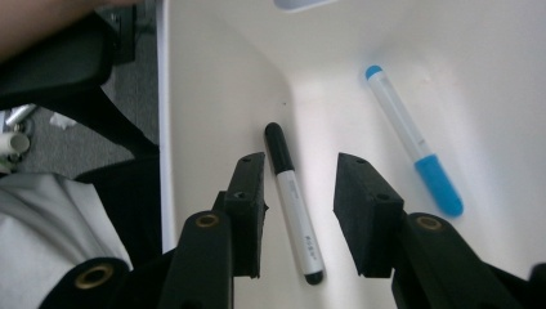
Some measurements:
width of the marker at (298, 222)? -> 1.7 cm
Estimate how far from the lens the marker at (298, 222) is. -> 21.9 cm
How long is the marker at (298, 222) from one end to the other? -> 13.2 cm
